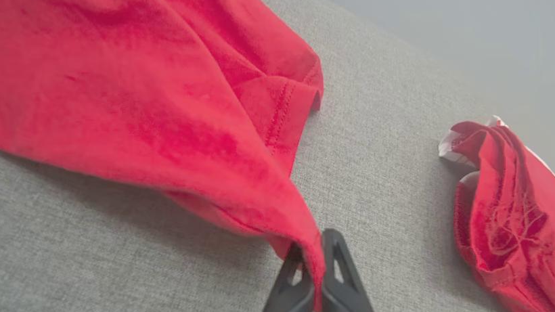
Check if pixel (336, 194) is closer to camera than pixel (407, 309).
[a] Yes [b] No
=> b
I need to know if pixel (535, 174) is closer than 4 inches to the camera.
[a] Yes [b] No
=> b
If you measured straight from pixel (535, 174) to pixel (407, 309) with a ruler, what would you get?
[a] 0.6 inches [b] 2.1 inches [c] 4.0 inches [d] 1.1 inches
=> c
Range to pixel (383, 239)?
[a] 2.3 inches [b] 4.7 inches [c] 3.3 inches [d] 6.7 inches
=> d
If I'm looking through this camera, how far away is pixel (223, 308)?
[a] 6.6 inches [b] 3.3 inches [c] 9.4 inches [d] 4.6 inches
=> d
what is distance between pixel (496, 168) and pixel (383, 239)
[a] 3.0 inches [b] 1.2 inches [c] 1.9 inches [d] 4.6 inches
=> a
